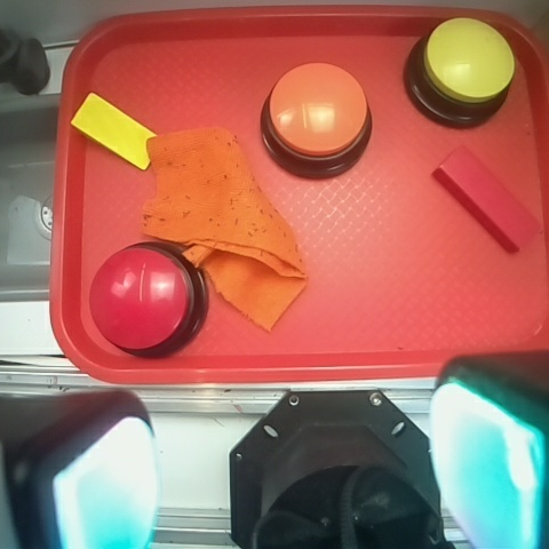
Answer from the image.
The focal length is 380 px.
Prompt: I'm curious how wide the orange button at (317, 103) is. Report lengths in m.
Response: The width across the orange button at (317, 103) works out to 0.071 metres.

Prompt: What's the range from the camera to the orange button at (317, 103)? Report lengths in m.
Response: The orange button at (317, 103) has a depth from the camera of 0.274 metres.

